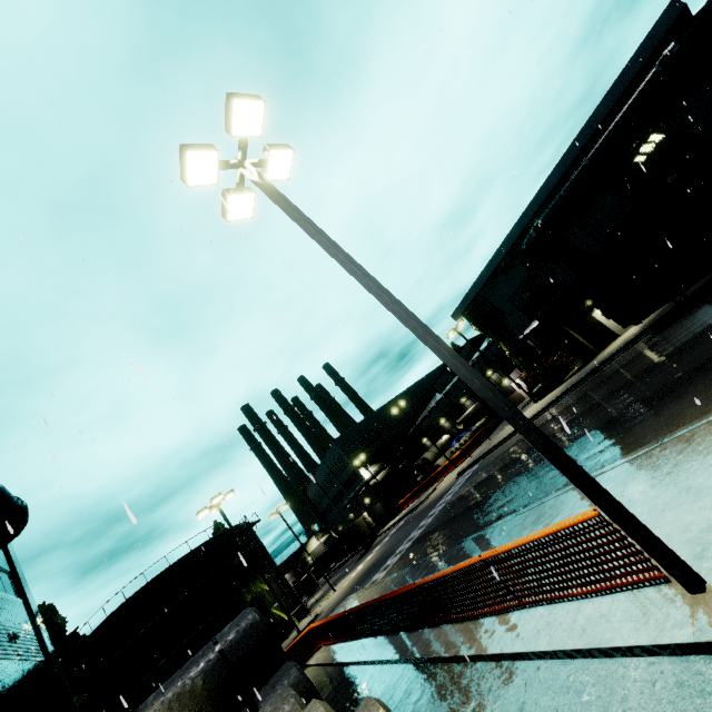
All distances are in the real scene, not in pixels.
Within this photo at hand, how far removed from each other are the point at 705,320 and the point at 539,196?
14.6 m

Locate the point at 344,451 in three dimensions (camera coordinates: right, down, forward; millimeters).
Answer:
(-1891, 15397, 57625)

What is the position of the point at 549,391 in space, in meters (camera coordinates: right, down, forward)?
(16.26, 2.95, 29.98)

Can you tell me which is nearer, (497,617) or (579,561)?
(579,561)

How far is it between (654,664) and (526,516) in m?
6.84

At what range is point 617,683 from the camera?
4.20 meters

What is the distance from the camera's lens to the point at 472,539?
13047 mm

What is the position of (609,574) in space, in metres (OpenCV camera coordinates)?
(3.69, 3.19, 5.19)

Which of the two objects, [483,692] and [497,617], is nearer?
[483,692]

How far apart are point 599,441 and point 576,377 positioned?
15.5 metres

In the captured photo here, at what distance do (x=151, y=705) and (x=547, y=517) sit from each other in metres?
11.0

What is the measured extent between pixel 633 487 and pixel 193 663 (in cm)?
1176

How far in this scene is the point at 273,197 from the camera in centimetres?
689

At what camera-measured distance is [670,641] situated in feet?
12.9

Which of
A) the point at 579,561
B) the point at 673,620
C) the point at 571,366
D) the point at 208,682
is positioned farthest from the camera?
the point at 571,366

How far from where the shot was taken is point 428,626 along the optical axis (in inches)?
370

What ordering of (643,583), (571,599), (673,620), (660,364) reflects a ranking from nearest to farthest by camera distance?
(673,620) < (643,583) < (571,599) < (660,364)

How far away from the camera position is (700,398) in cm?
874

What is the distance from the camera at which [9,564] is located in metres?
17.2

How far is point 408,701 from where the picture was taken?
755 cm

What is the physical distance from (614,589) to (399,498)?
5394 cm

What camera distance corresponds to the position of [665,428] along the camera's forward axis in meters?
8.87
